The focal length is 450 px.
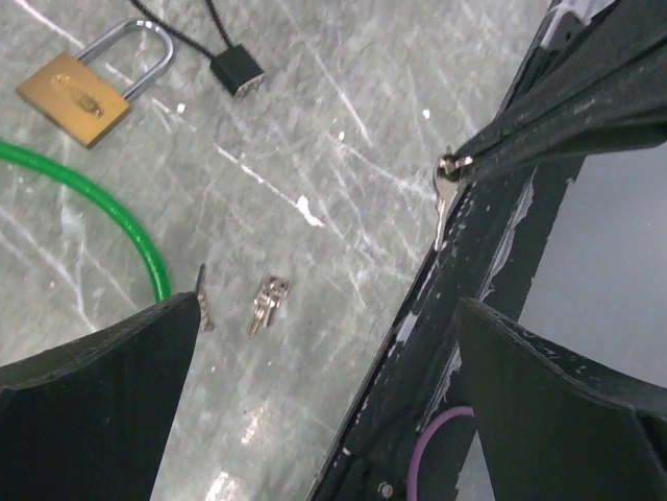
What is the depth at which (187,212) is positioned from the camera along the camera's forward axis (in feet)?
1.169

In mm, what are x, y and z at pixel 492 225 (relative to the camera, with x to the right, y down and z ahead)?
(171, -26, 478)

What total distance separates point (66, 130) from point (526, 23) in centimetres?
53.4

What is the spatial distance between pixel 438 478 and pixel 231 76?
39.1cm

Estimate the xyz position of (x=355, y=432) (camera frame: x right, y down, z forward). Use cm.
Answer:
(1.9, 15.5, 38.1)

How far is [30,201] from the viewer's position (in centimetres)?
31.5

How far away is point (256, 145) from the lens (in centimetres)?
38.8

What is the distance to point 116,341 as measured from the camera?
101mm

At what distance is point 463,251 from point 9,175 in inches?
15.28

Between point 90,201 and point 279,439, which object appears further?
point 279,439

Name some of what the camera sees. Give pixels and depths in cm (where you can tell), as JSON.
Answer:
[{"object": "small block", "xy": [238, 71], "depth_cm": 37.2}, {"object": "key", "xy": [441, 209]}]

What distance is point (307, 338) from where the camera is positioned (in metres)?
0.379

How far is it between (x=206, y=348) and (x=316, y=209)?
149mm

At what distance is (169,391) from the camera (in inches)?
5.02

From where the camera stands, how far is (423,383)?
1.359 feet

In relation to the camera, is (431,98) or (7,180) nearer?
(7,180)

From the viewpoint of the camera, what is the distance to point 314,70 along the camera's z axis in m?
0.423

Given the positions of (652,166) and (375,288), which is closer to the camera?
(375,288)
